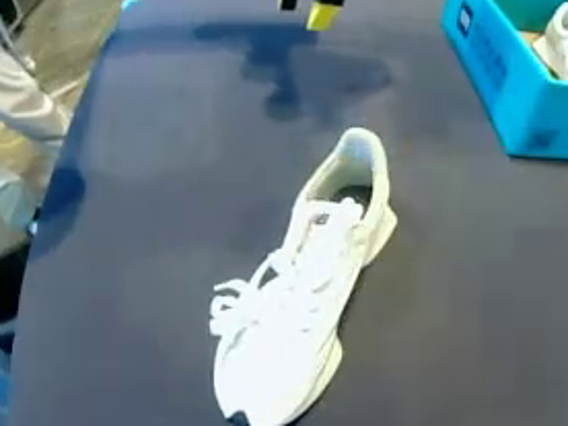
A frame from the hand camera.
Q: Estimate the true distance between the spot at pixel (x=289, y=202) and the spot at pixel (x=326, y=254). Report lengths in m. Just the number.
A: 0.14
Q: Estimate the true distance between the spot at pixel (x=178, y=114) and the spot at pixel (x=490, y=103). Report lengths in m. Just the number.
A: 0.45
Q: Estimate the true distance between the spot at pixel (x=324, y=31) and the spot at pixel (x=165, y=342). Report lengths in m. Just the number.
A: 0.58
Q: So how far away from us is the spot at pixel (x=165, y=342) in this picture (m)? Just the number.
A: 0.42
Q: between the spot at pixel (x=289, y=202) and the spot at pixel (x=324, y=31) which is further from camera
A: spot at pixel (x=324, y=31)
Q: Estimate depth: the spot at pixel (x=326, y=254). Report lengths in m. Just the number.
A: 0.38
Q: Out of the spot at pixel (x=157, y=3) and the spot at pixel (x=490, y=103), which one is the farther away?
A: spot at pixel (x=157, y=3)
